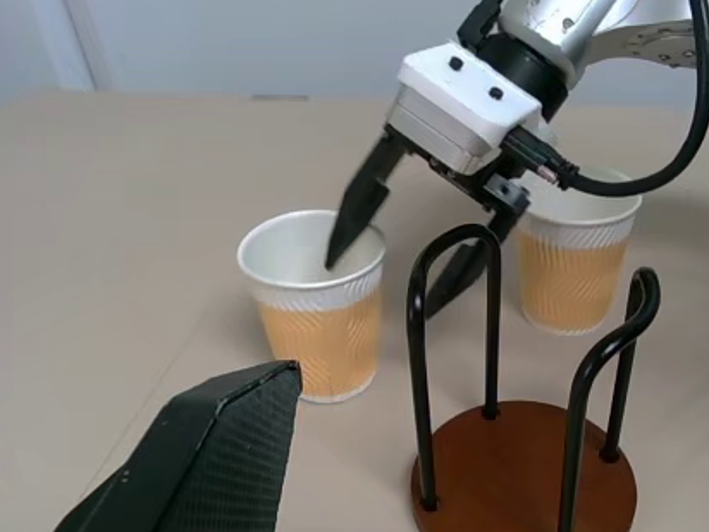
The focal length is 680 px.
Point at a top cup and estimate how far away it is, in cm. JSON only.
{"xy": [575, 233], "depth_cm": 36.4}
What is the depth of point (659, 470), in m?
0.332
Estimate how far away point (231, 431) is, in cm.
7.7
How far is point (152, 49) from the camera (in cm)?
85.8
